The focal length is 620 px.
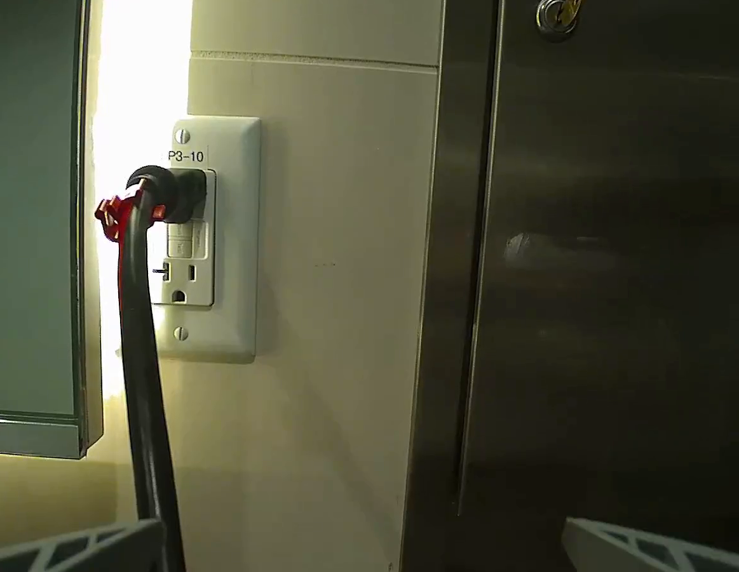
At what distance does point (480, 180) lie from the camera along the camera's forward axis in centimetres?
31.5

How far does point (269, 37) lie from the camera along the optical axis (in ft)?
1.007

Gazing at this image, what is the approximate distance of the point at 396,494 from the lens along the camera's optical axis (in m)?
0.330

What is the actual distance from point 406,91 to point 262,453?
20.2 centimetres

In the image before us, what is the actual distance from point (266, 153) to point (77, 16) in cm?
10.4

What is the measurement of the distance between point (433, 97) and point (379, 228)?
0.070m

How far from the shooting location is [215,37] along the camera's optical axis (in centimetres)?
30.6

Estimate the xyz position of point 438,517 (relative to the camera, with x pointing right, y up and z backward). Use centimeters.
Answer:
(3.9, -12.6, -32.6)

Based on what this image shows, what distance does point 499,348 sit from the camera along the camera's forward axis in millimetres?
322

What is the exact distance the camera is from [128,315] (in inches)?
7.47

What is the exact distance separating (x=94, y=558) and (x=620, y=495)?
1.052ft

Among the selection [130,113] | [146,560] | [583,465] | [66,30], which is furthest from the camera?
[583,465]

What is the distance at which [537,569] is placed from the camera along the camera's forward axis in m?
0.342

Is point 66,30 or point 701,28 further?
point 701,28

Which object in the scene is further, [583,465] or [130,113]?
[583,465]

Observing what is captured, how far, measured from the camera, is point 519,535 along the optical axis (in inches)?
13.20

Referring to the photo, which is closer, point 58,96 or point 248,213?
point 58,96

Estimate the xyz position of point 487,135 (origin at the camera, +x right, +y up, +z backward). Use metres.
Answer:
(0.059, 0.076, -0.312)

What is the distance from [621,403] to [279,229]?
20.6cm

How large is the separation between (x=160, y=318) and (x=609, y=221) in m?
0.235

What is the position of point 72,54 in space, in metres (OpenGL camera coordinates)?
(-0.120, 0.096, -0.247)

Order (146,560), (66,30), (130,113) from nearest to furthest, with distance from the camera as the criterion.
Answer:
(146,560) < (66,30) < (130,113)

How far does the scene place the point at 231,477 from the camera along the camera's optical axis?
0.324 meters
